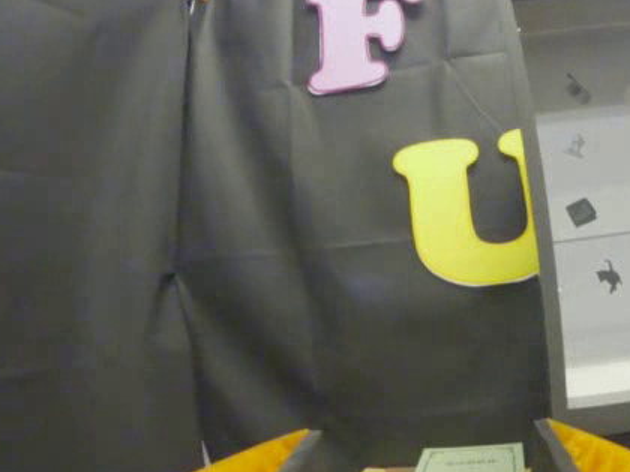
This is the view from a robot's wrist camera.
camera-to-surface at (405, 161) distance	97.1cm.
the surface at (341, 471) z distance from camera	104.1cm.
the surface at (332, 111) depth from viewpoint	107.8cm.
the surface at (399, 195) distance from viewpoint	97.7cm.
